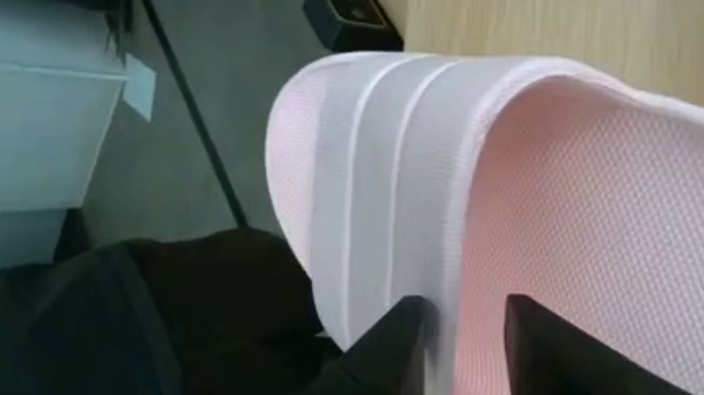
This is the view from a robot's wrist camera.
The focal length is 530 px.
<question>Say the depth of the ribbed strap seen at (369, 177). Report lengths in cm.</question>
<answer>About 15.0 centimetres</answer>
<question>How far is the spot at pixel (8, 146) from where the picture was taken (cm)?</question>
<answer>About 342.4 centimetres</answer>
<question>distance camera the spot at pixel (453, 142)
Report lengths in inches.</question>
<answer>About 4.6 inches</answer>
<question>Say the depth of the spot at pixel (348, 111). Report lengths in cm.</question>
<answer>About 16.6 centimetres</answer>
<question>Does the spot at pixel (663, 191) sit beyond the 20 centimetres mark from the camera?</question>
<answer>No</answer>
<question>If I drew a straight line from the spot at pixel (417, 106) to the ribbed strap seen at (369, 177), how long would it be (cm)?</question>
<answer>About 2.6 centimetres</answer>
